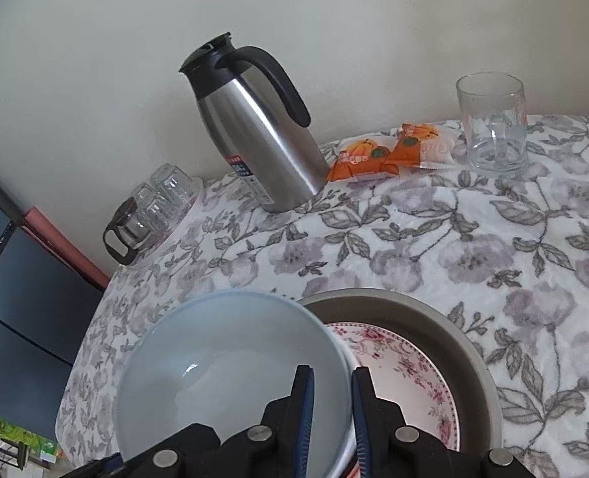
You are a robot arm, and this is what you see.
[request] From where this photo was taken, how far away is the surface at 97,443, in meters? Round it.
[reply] Roughly 0.37 meters from the viewpoint.
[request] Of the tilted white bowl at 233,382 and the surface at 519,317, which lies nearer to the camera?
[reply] It's the tilted white bowl at 233,382.
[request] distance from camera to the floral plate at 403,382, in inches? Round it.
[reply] It's roughly 8 inches from the lens.
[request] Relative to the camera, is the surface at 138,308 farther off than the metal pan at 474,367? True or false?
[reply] True.
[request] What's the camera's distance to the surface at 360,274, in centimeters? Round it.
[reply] It's 32 centimeters away.
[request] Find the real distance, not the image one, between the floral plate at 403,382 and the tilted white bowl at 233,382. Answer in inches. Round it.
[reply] About 5 inches, straight-line.
